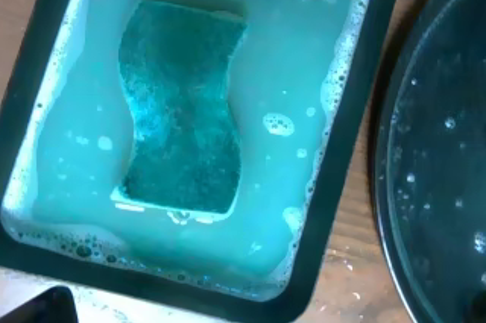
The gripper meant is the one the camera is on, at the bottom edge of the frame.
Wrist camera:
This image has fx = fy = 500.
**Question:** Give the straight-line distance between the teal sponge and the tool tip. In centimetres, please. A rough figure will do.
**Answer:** 22

